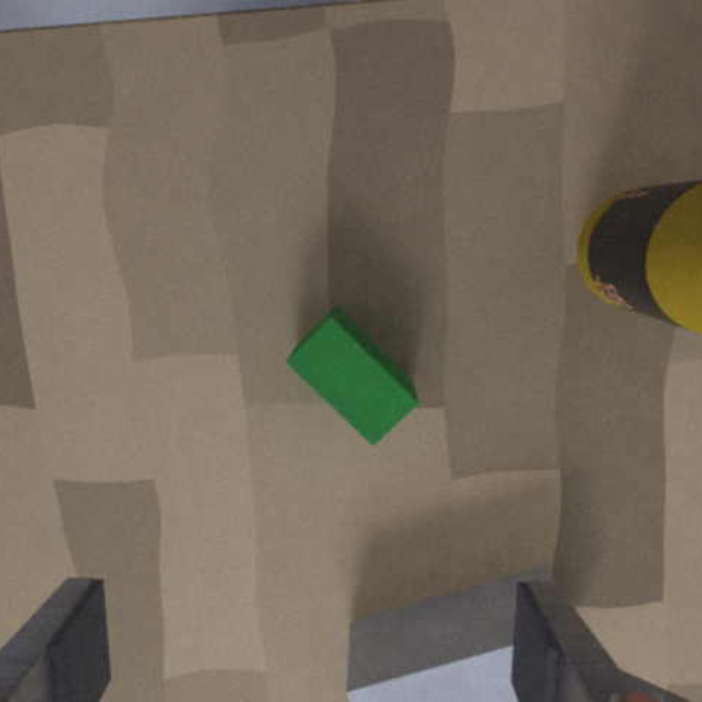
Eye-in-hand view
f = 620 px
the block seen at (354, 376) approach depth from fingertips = 162mm
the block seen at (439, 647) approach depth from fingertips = 161mm
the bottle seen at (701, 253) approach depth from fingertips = 97mm
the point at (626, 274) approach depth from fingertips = 139mm
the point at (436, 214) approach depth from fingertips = 200mm
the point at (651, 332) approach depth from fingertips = 195mm
